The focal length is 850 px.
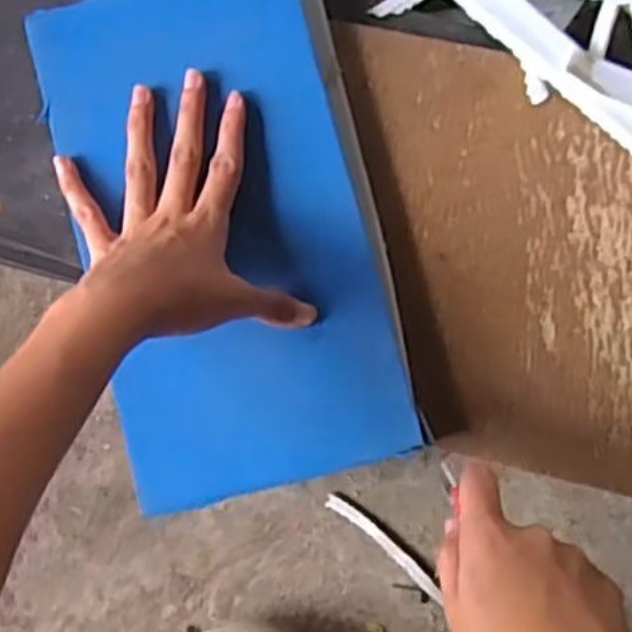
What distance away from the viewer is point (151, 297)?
1.163 ft

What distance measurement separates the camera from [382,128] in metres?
0.487

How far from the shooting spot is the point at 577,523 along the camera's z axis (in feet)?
1.748

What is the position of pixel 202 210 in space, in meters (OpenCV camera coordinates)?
(-0.059, -0.054, 0.430)

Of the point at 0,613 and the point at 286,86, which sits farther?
the point at 0,613

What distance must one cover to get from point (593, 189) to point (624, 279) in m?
0.052

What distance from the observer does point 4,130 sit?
1.593 feet

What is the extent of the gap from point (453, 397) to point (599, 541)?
14.8cm

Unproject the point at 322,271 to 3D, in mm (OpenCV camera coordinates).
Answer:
(2, -23, 453)

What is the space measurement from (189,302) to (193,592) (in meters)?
0.231

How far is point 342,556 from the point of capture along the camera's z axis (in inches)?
20.76

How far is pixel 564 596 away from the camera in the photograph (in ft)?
1.155

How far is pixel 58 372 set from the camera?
0.302 m

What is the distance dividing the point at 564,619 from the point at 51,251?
1.110 feet

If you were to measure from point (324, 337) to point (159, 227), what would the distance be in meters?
0.104

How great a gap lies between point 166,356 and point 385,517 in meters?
0.180

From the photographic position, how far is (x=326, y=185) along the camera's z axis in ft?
1.509

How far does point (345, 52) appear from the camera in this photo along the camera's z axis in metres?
0.490

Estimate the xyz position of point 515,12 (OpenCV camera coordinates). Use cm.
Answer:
(10.9, -16.9, 48.9)
